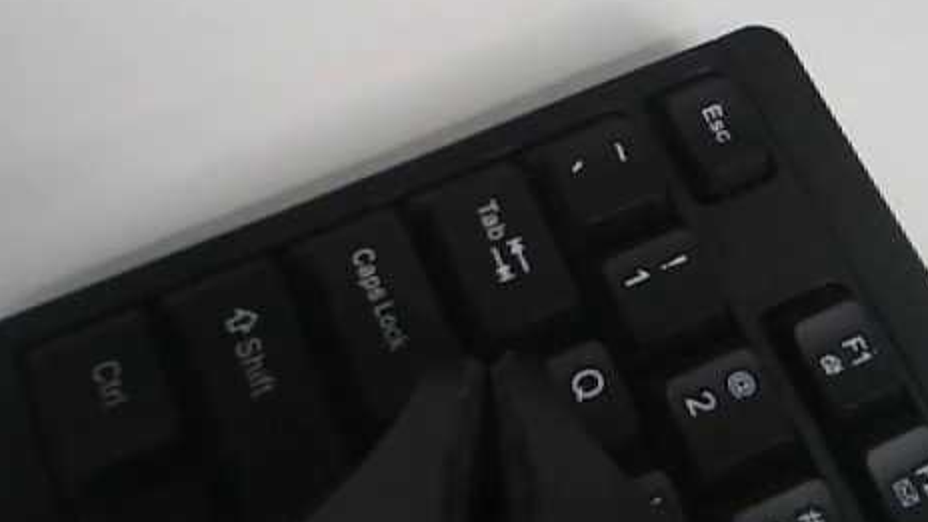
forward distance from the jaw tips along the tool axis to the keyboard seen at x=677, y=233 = 30 mm
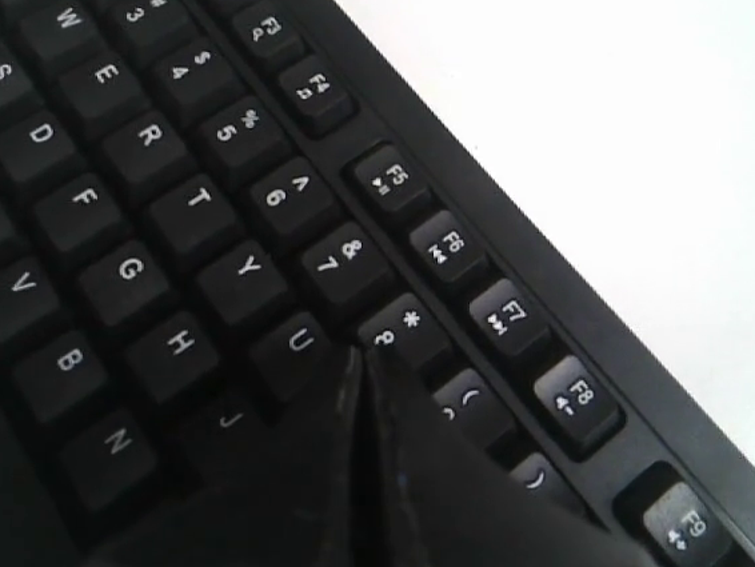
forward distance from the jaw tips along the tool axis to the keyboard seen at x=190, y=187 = 33 mm
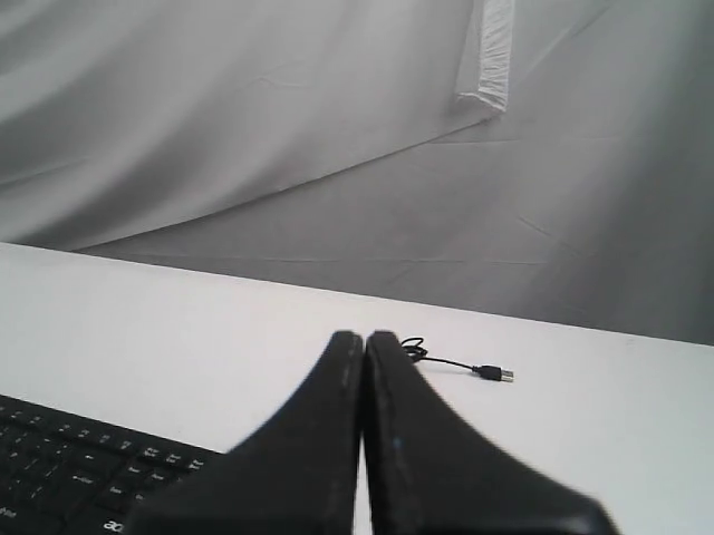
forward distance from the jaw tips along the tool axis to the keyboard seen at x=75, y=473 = 202 mm
